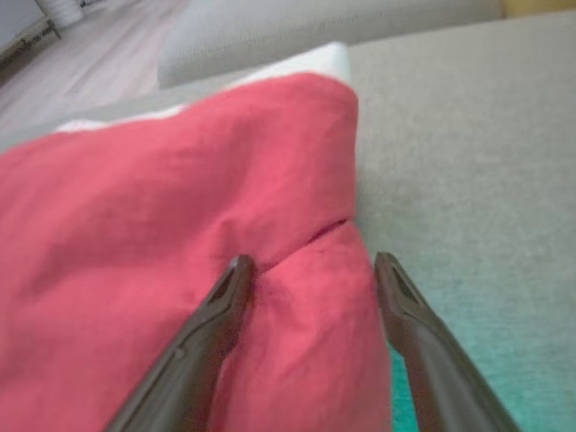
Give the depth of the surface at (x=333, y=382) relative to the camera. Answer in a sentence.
The z-distance from the camera to the surface at (x=333, y=382) is 2.8 inches.
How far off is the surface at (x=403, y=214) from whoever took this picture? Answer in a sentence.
The distance from the camera to the surface at (x=403, y=214) is 5.1 inches.
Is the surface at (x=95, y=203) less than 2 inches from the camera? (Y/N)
N
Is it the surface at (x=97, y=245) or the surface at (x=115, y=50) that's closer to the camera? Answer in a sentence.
Between the surface at (x=97, y=245) and the surface at (x=115, y=50), the one closer to the camera is the surface at (x=97, y=245).
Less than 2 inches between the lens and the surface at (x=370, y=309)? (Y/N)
N
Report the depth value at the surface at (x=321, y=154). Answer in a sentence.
Looking through the camera, the surface at (x=321, y=154) is about 3.9 inches away.
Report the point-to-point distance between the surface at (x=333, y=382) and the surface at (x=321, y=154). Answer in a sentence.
The real-world distance between the surface at (x=333, y=382) and the surface at (x=321, y=154) is approximately 2.7 inches.
